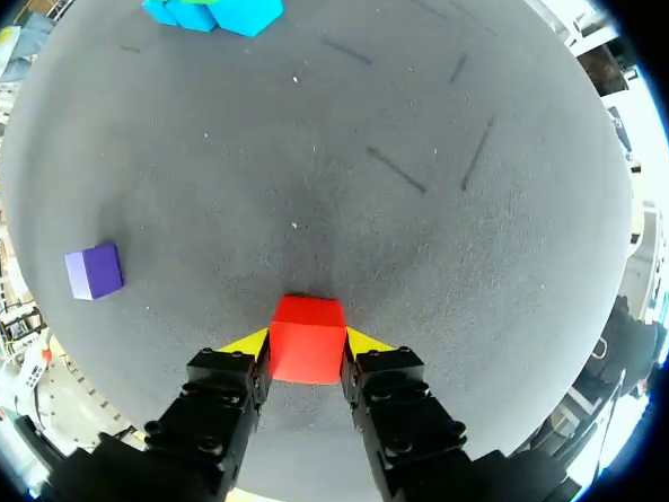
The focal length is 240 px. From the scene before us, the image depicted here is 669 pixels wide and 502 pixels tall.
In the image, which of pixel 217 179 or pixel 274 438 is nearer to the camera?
pixel 217 179

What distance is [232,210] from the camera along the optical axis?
10.5 cm

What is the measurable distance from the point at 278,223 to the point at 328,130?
0.050 meters

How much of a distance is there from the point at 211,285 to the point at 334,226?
6.9 cm

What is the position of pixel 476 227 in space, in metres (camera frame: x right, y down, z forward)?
(0.076, -0.012, 0.111)

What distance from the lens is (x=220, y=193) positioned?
0.338 ft

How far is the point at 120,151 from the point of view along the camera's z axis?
0.095 m

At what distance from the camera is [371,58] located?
9.4 centimetres

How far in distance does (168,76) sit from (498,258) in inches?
8.89

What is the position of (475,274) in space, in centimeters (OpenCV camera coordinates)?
(7.8, 1.3, 11.5)

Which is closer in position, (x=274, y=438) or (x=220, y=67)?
(x=220, y=67)

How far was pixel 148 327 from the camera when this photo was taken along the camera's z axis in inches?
4.48

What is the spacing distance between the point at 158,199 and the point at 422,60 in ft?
0.546

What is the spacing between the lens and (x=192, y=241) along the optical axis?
0.106 meters

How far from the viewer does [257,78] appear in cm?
9.4

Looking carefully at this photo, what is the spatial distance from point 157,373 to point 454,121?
249 millimetres

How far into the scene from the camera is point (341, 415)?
127 mm

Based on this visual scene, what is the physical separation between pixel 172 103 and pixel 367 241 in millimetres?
134

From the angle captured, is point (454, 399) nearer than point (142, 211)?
No

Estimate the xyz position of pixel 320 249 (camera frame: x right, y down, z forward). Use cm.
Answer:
(-0.6, -0.1, 10.9)

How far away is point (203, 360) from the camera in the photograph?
6.5 centimetres
